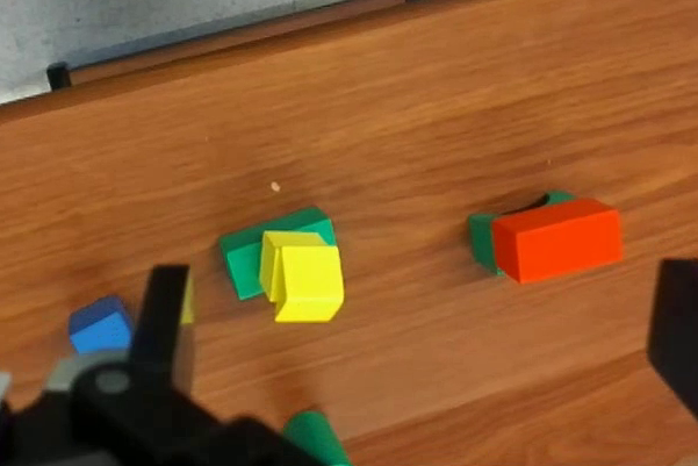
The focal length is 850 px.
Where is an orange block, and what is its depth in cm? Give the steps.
Pixel: (563, 239)
Edge pixels: (495, 253), (619, 225)
Span in the image = sqrt((619 - 495)^2 + (253 - 225)^2) = 127 px
Actual span: about 7.0 cm
Depth = focal length * actual span / span in the image = 850 * 7.0 / 127 = 46.9 cm
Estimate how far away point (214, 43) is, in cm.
120.3
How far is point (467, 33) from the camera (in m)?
0.50
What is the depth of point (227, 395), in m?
0.53
